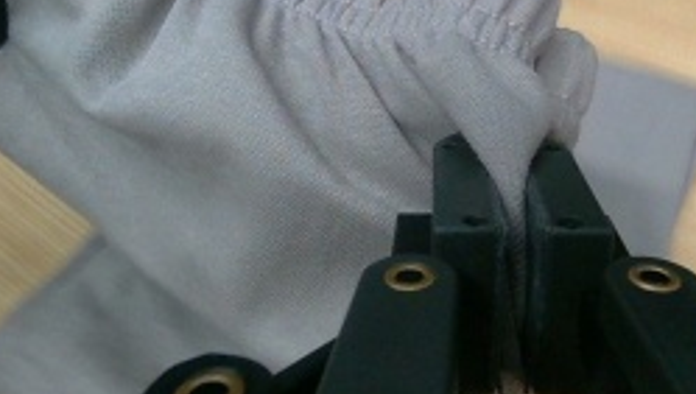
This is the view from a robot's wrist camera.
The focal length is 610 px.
Find the distance between pixel (157,138) and the camera. ~10.7 cm
What is the distance between the camera and pixel (429,177)? ~9.8 cm
Now determine: pixel (311,124) or pixel (672,300), which is farther from the camera? pixel (311,124)
What distance is there between pixel (157,138) and pixel (311,124)? ~2.6 cm
